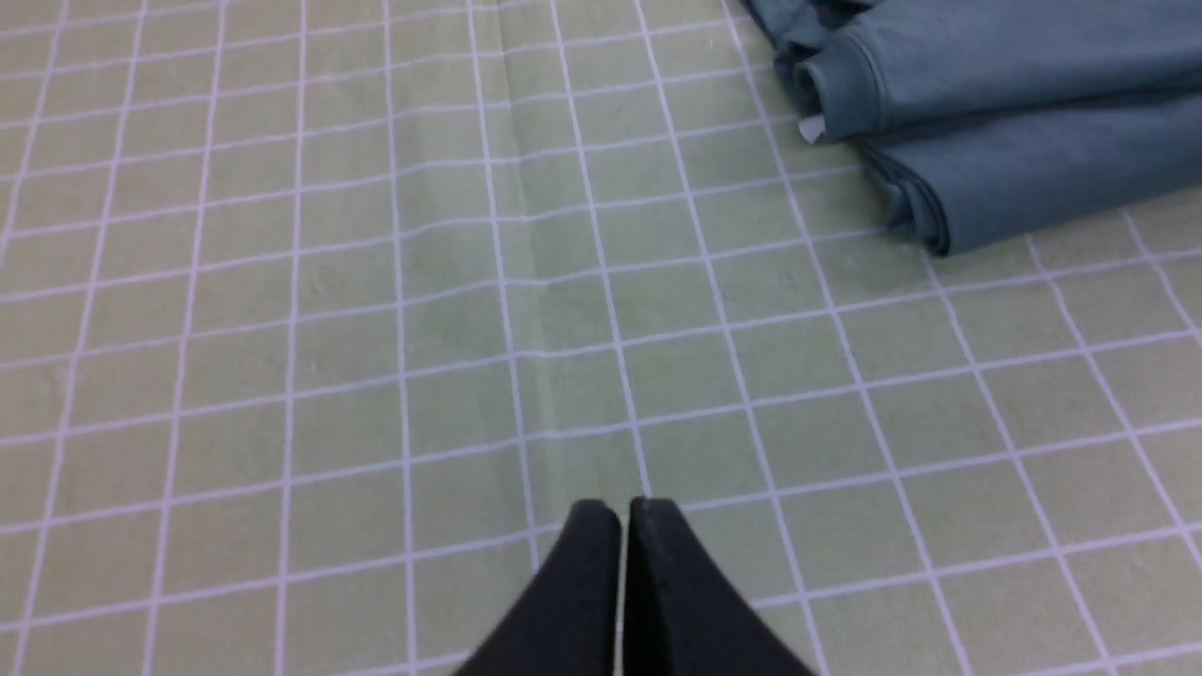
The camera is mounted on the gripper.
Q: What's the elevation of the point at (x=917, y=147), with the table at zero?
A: 2.1 centimetres
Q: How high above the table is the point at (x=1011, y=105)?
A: 2.8 centimetres
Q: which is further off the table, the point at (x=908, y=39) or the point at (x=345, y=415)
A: the point at (x=908, y=39)
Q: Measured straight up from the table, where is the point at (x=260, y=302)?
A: 0.0 centimetres
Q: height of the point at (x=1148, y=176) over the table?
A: 2.1 centimetres
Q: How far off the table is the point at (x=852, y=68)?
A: 4.0 centimetres
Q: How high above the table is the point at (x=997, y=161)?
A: 3.1 centimetres
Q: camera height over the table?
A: 31.4 centimetres
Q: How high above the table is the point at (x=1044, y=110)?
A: 2.6 centimetres
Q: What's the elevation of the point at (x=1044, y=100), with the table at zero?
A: 2.9 centimetres
